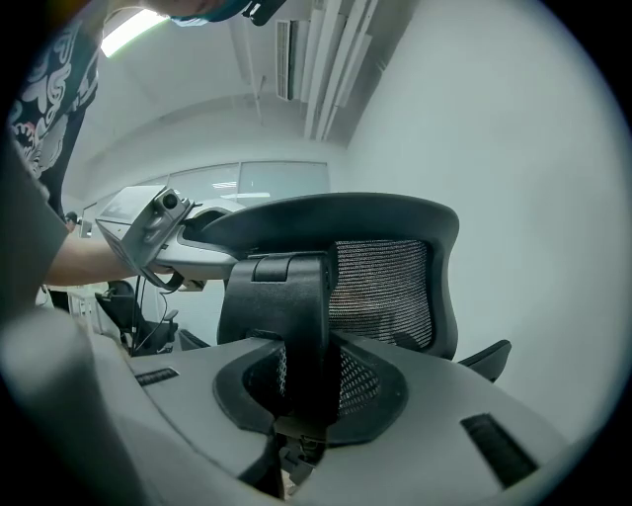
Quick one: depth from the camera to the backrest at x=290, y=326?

7.2 centimeters.

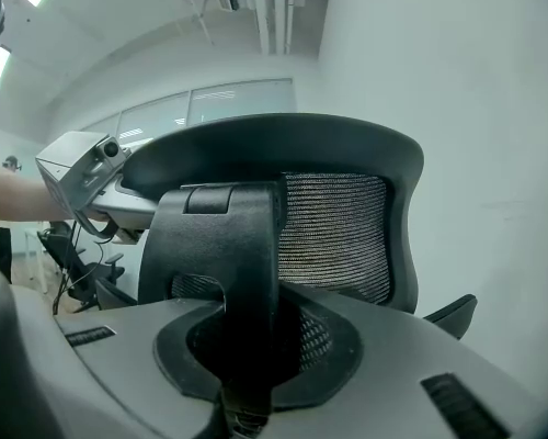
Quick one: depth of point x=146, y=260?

7.7 centimeters.

